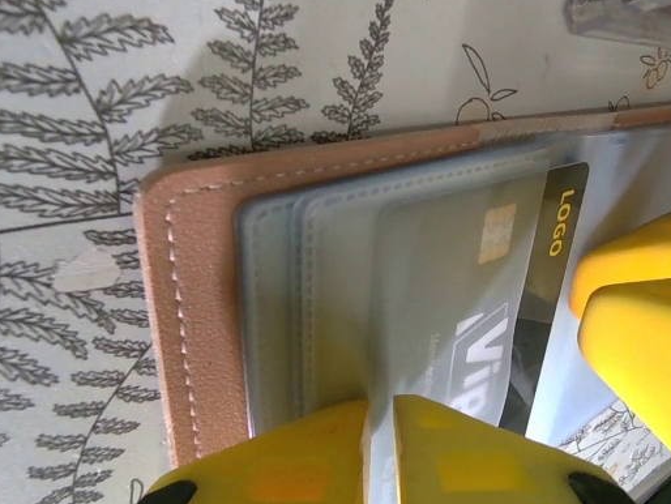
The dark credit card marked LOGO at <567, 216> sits 113 mm from the camera.
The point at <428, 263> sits 92 mm from the camera.
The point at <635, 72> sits 114 mm from the camera.
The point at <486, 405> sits 122 mm from the camera.
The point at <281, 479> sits 66 mm from the camera.
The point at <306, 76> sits 71 mm from the camera.
